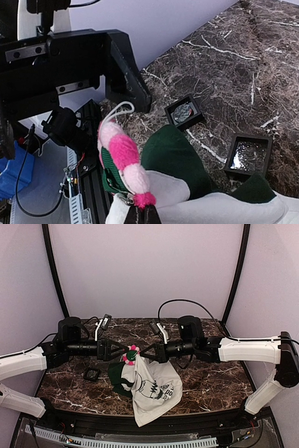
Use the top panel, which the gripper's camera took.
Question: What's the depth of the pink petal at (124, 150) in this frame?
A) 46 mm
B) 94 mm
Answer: B

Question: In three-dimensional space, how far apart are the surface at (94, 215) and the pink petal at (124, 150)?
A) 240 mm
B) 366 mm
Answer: B

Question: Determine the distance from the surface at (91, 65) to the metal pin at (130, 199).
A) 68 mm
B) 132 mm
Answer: B

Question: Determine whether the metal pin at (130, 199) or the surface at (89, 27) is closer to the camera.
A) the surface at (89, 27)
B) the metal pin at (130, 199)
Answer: B

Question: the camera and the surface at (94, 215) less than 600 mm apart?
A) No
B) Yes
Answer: B

